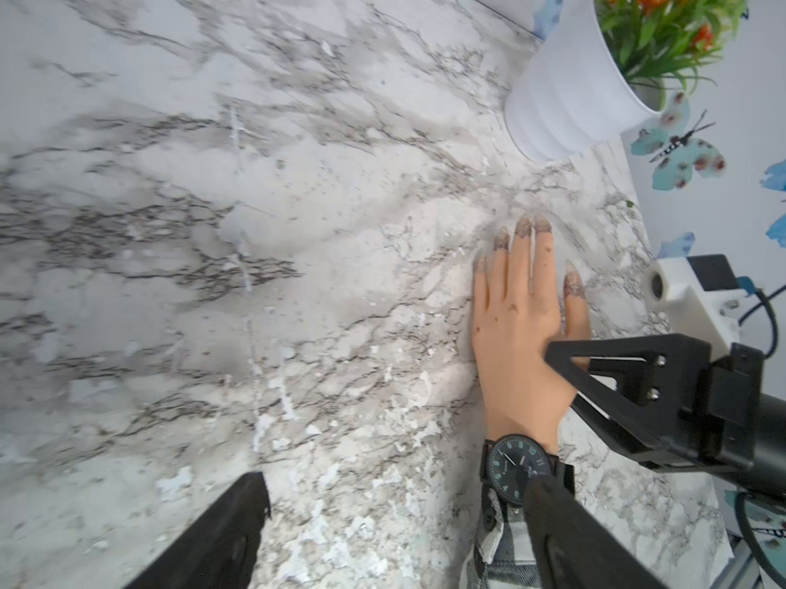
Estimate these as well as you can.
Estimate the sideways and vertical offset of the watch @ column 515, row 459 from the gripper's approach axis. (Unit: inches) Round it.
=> 3 to the right and 4 down
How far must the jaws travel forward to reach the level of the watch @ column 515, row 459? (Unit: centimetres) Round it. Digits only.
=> 9
